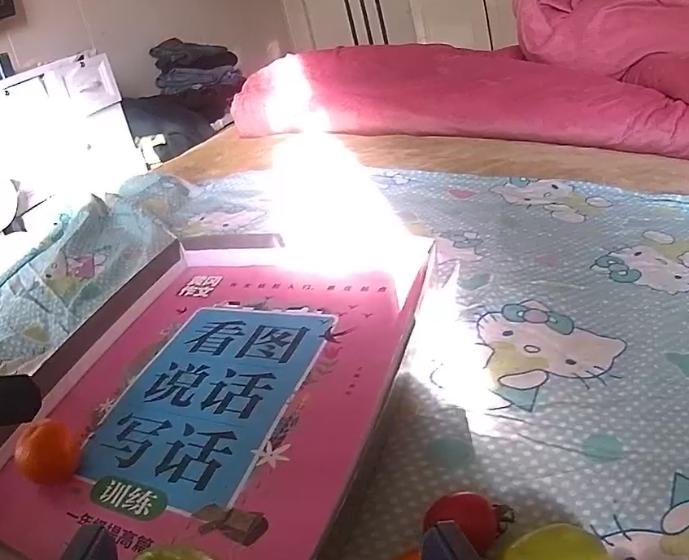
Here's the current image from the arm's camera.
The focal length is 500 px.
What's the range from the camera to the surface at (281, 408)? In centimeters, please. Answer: 26.0 cm
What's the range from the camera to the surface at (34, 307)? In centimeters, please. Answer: 41.6 cm
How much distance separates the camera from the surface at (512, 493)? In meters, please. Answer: 0.204 m
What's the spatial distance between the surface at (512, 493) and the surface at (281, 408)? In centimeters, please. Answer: 12.8 cm
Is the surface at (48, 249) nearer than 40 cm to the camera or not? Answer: no
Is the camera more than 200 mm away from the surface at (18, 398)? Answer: no
